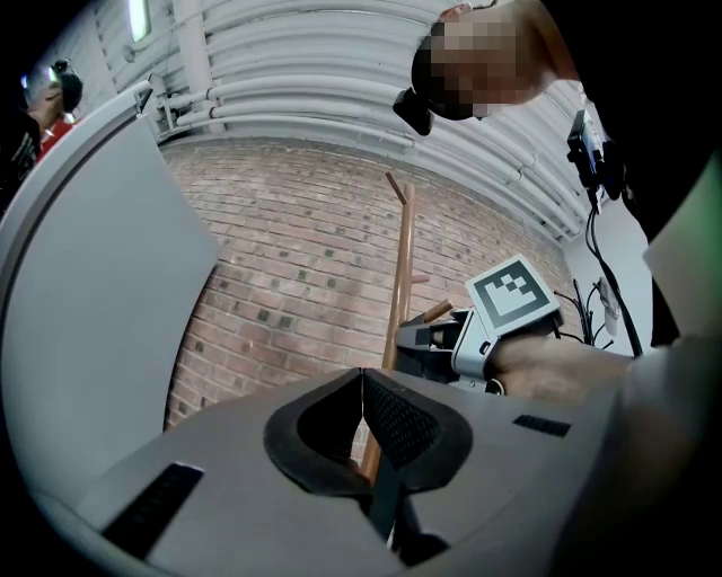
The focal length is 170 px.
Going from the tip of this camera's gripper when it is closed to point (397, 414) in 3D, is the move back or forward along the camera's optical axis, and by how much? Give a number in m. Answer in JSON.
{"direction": "back", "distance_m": 0.039}

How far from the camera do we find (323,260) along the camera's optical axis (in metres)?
0.623

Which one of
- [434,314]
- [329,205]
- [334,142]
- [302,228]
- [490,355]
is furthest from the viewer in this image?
[334,142]

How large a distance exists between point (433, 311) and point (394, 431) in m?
0.193

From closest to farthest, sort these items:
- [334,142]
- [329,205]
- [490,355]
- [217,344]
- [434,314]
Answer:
[490,355], [434,314], [217,344], [329,205], [334,142]

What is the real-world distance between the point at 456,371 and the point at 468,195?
135.3 centimetres

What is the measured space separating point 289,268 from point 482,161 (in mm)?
1369

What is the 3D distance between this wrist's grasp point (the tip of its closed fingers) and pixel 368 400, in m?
0.024

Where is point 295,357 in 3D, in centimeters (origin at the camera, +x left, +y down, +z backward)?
(20.6, 22.1, -48.7)

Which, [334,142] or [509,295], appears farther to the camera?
[334,142]

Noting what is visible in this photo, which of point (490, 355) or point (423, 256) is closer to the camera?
point (490, 355)

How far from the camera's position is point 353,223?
716mm

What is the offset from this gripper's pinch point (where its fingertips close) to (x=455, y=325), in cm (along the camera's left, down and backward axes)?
(-8.8, -1.4, -4.8)

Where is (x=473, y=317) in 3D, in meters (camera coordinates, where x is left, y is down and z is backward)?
(-0.099, 0.027, -0.134)

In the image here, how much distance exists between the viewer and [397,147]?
0.968 m

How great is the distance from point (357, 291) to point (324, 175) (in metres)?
0.691

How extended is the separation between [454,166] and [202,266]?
1500mm

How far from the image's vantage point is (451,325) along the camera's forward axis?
0.529ft

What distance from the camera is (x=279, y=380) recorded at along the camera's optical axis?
1.488 ft

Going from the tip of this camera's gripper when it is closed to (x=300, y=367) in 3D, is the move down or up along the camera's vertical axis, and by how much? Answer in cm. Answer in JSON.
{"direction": "down", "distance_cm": 19.7}

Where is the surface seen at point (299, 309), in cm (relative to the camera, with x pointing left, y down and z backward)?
(20.5, 7.5, -54.4)

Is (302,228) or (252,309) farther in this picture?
(302,228)

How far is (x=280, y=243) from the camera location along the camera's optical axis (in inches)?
24.45

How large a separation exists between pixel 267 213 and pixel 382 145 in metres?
0.940

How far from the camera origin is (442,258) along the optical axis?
732 millimetres

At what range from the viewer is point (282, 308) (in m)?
0.536

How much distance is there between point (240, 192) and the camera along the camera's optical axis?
27.38 inches
